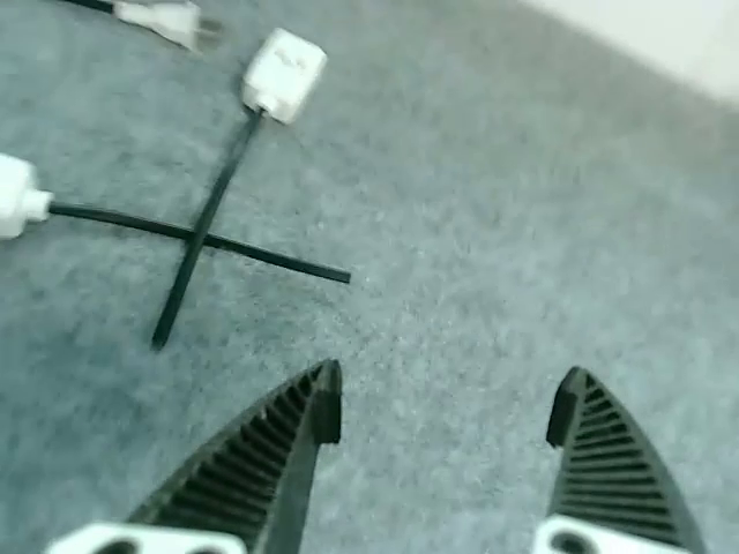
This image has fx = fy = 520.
Point (508, 96) sits 34.2 cm from the camera.
Point (709, 241) sits 33.6 cm from the camera.
Point (9, 464) sits 17.2 cm from the camera.
Point (692, 45) sits 40.6 cm from the camera.
Point (331, 143) sits 27.7 cm from the camera.
Point (265, 257) sits 23.2 cm from the camera.
